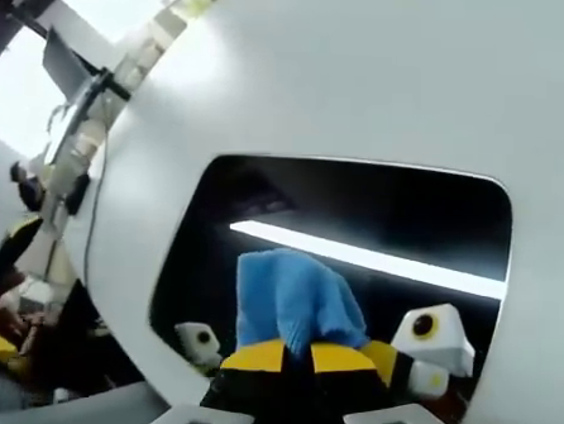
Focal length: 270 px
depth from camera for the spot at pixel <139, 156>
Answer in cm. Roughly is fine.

35 centimetres

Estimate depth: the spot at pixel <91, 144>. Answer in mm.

2715 millimetres

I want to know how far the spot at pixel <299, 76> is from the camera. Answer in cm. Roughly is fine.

23 centimetres

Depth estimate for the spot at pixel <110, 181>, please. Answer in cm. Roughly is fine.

38 centimetres

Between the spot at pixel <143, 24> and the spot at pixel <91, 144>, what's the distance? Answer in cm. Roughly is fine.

228 centimetres

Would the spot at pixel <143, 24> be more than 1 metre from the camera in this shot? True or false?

true

